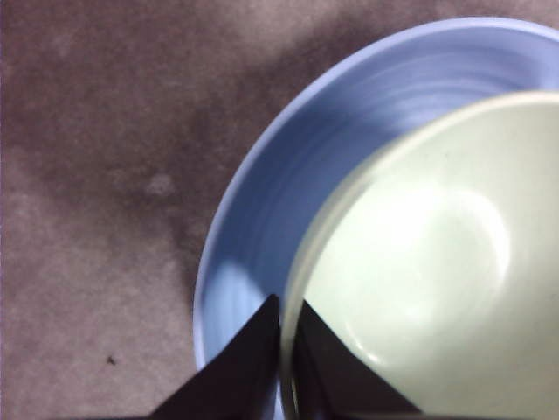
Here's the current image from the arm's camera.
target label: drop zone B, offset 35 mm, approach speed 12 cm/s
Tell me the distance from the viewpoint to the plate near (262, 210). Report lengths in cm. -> Its depth is about 15.0 cm.
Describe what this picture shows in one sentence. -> A dark gripper is at the rim of a pale, off-white bowl above a blue dish on a mottled brownish surface.
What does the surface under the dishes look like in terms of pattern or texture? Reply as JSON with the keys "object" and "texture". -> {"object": "surface", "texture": "mottled and speckled"}
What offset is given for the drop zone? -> 35 mm
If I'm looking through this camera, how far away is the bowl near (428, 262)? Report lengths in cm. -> The bowl near (428, 262) sits about 16.3 cm away.
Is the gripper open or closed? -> Closed on a rim
